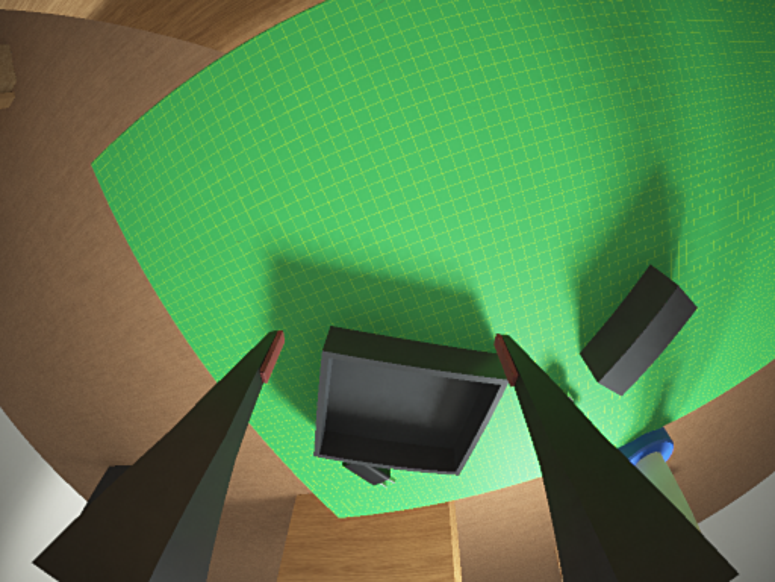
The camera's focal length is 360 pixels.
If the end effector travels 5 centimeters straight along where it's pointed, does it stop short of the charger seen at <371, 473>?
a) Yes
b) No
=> a
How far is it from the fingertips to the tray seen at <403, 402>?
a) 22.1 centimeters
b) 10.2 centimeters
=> a
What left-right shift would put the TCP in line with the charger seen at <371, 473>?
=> Left by 1.9 centimeters
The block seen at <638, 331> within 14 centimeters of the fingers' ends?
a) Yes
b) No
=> b
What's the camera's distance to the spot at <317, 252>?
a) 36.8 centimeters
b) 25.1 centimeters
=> b
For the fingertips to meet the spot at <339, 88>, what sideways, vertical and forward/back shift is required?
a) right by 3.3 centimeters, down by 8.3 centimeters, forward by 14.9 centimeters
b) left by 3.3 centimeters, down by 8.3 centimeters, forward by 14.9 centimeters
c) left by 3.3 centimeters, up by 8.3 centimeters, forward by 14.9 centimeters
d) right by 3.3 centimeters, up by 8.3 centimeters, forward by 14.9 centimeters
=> c
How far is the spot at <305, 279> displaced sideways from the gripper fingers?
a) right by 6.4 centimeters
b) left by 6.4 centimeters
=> b
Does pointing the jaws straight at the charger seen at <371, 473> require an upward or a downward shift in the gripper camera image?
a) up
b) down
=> b
